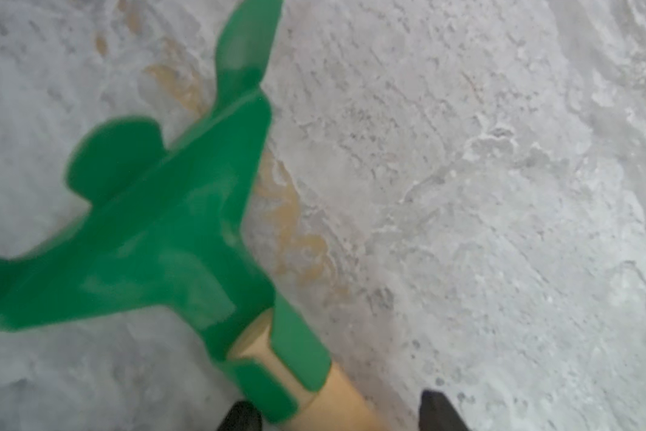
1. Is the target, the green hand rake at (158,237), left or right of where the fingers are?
left
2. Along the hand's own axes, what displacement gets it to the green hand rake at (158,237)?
left by 1.6 inches, up by 1.4 inches, forward by 0.5 inches
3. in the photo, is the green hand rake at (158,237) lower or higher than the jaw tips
higher
